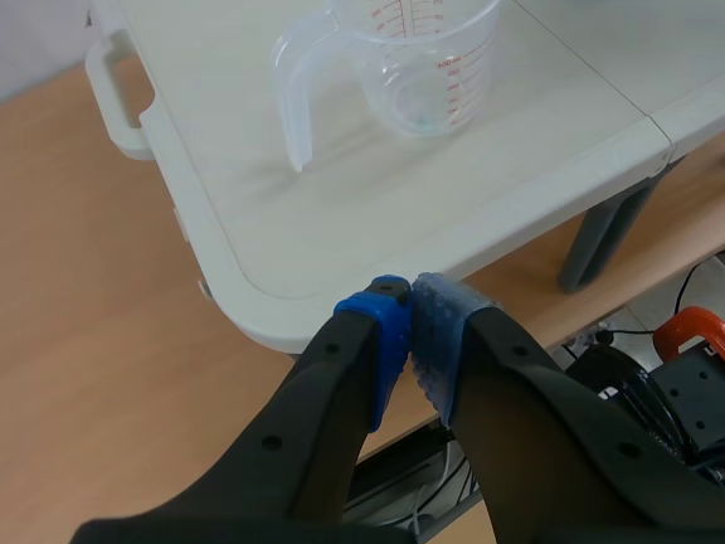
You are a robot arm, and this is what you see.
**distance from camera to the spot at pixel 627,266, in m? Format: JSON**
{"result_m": 0.477}

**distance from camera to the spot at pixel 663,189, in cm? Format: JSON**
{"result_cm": 50.6}

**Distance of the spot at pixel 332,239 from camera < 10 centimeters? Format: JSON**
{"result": false}

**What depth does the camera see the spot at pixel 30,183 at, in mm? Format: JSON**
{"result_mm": 651}

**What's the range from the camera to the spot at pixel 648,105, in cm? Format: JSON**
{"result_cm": 29.2}

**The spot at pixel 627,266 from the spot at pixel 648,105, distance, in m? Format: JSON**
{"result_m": 0.226}

